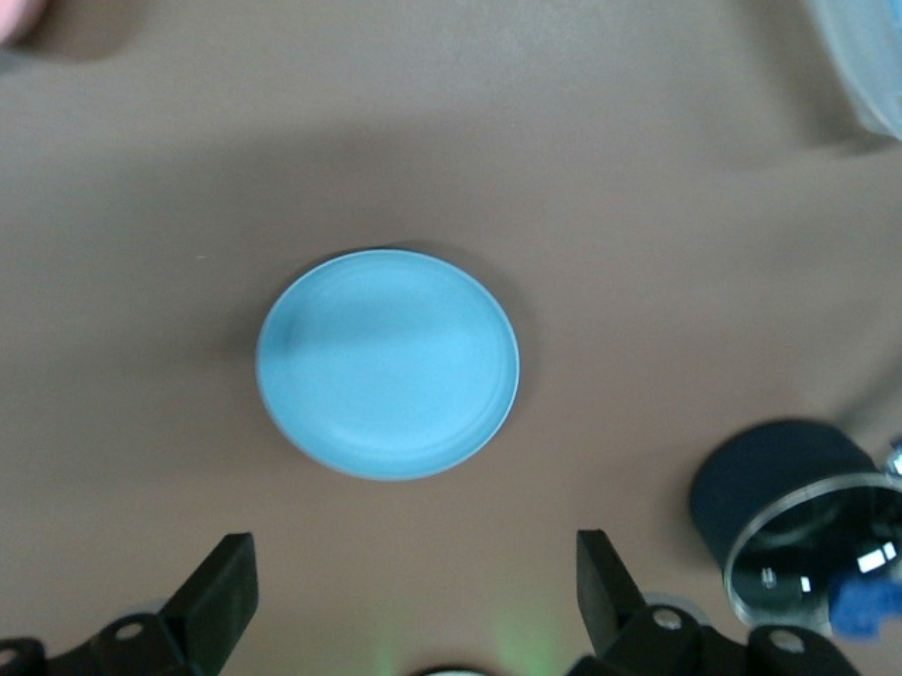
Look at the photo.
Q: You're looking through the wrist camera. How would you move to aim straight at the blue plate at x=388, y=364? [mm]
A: 39 mm left, 9 mm up
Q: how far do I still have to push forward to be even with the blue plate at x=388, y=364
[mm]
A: 275 mm
